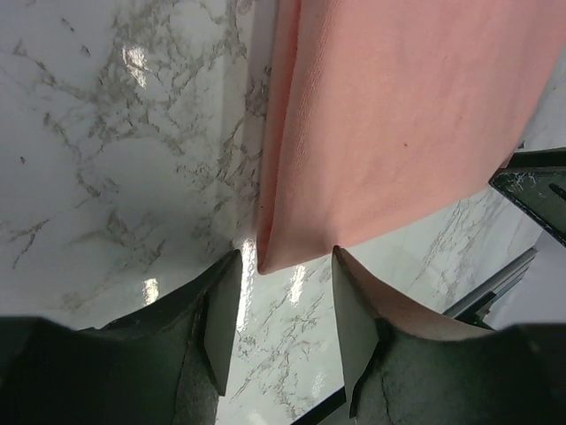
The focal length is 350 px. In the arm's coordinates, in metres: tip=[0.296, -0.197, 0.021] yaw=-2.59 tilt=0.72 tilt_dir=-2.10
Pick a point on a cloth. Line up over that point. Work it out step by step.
Cloth: pixel (401, 99)
Where the gripper would land: (284, 257)
Offset right in the picture ≈ 0.051 m
Offset up in the picture ≈ 0.060 m
Picture right, in the arm's axes = (cos(yaw), sin(yaw)) = (cos(-2.59), sin(-2.59)) = (-0.852, -0.524)
Picture up, in the arm's axes = (-sin(yaw), cos(yaw)) = (0.524, -0.852)
Move = offset right × picture right + offset up × picture up = 0.051 × (-0.852, -0.524) + 0.060 × (0.524, -0.852) = (-0.012, -0.078) m
Target = tip + move = (0.296, -0.197) + (-0.012, -0.078) = (0.284, -0.275) m
Length of the move = √((-0.012)² + (-0.078)²) = 0.079 m
Already lined up (within 0.02 m)? 0.079 ≥ 0.02, so no
